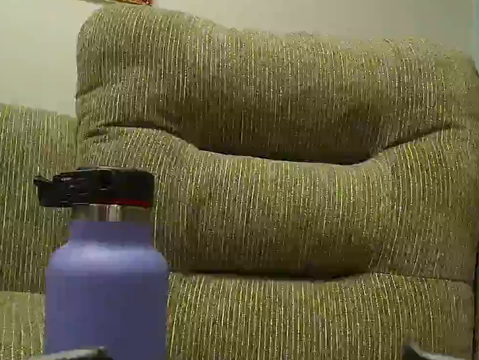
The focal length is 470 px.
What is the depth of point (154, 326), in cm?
26.8
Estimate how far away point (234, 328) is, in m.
0.666
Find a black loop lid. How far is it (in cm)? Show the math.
Location: (92, 185)
Endpoints: (36, 187), (154, 187)
Size in pixels = 154 - 36 = 118 px
Physical size ≈ 7.0 cm
Distance = focal length * physical size / size in pixels = 470 * 7.0 / 118 = 27.9 cm
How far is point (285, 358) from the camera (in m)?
0.650
